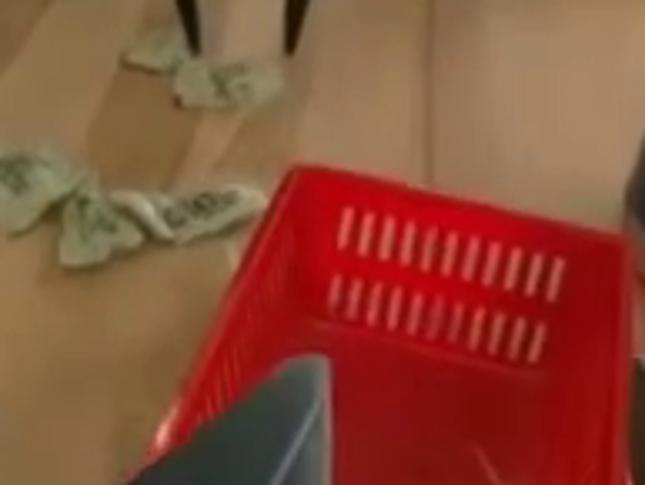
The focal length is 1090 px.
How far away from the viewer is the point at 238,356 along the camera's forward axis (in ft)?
1.01

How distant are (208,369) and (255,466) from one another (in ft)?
0.67

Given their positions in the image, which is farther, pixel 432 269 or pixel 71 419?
pixel 432 269

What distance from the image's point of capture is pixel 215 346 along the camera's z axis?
286mm

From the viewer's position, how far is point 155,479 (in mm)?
79

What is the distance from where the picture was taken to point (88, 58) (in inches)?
19.47

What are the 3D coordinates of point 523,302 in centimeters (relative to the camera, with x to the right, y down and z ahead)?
(6.6, 2.0, 35.4)

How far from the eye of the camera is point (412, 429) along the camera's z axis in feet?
1.12

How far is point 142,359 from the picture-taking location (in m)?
0.36

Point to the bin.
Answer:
(426, 439)

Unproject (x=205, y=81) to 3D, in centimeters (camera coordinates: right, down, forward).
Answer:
(-5.1, -7.1, 48.8)

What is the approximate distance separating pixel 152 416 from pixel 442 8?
31.6 centimetres

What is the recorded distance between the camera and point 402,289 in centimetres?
36.1

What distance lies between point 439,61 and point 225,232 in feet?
0.56

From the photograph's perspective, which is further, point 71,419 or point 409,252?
point 409,252

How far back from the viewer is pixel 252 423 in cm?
8.9

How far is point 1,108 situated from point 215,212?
0.11m
